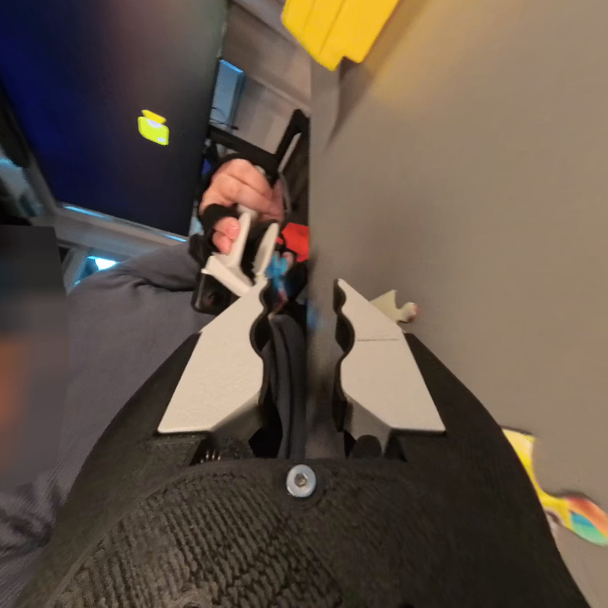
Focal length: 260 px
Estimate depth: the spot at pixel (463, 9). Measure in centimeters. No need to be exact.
It's 18 centimeters away.
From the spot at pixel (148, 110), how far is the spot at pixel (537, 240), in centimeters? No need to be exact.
It comes to 184 centimeters.
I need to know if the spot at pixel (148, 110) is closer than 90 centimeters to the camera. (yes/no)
no
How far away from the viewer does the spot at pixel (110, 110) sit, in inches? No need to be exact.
The depth is 53 inches.
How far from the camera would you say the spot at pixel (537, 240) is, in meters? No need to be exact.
Roughly 0.11 meters.
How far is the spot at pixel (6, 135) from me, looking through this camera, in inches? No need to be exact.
It's roughly 57 inches from the lens.
